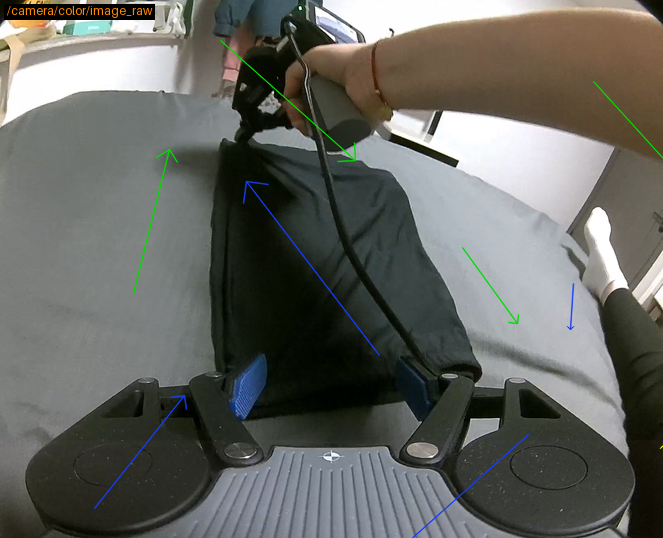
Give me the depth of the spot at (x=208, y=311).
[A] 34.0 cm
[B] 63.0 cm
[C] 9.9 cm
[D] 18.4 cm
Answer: [D]
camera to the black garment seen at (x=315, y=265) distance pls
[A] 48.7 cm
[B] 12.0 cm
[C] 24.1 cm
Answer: [C]
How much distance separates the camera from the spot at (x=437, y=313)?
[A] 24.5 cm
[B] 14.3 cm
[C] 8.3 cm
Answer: [A]
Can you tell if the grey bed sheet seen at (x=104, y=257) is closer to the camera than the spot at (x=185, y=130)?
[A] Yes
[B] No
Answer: [A]
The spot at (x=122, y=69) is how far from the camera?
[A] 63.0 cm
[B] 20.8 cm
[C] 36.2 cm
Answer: [A]
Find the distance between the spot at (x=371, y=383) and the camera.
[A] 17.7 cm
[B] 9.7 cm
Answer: [A]
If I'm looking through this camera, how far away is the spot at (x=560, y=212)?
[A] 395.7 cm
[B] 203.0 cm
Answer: [B]
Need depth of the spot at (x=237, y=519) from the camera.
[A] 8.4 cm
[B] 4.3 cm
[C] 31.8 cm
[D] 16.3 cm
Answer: [B]
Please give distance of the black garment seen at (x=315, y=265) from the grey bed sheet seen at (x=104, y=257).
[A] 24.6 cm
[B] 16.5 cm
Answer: [B]
